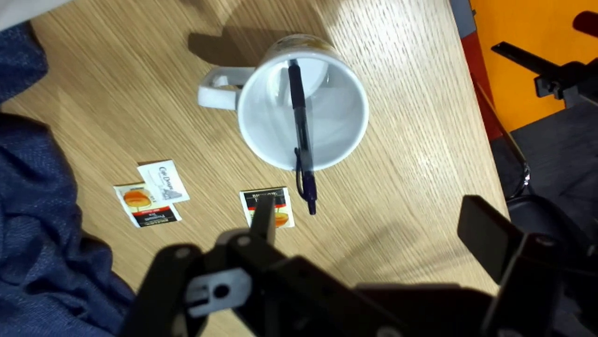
Q: How far is the white cup at pixel (343, 117) from me, looking through this camera? Answer in cm.
A: 26.5 cm.
Q: How far into the scene is the spot at (169, 252), counting from the camera? Answer in cm.
A: 10.5 cm.
Q: quick q: the spot at (30, 122) under 20 cm from the cam?
A: No.
Q: Which is further into the scene, the spot at (169, 135) or the spot at (484, 74)?
A: The spot at (484, 74).
Q: whats closer to the camera the spot at (517, 20) or the spot at (542, 133)
A: The spot at (517, 20).
Q: How far is the spot at (348, 179) from where the picture was taken? Answer in cm.
A: 37.6 cm.
Q: The spot at (484, 74) and the white cup at pixel (343, 117): distance? Answer in cm.
A: 98.4 cm.
Q: If you stretched a string from the spot at (169, 252) straight to the spot at (517, 20), how long would it be? Answer in cm.
A: 111.1 cm.
